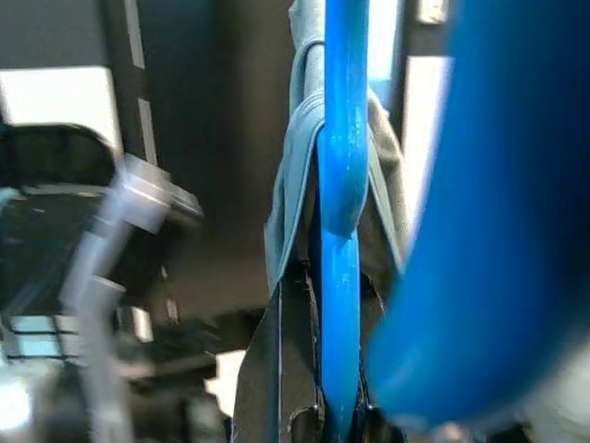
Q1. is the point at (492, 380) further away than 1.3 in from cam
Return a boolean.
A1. true

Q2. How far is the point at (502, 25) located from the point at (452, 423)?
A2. 2.2 in

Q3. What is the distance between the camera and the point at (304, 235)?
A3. 3.7 in

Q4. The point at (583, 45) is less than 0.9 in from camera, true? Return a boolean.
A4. false

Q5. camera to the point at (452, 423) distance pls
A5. 2.6 in

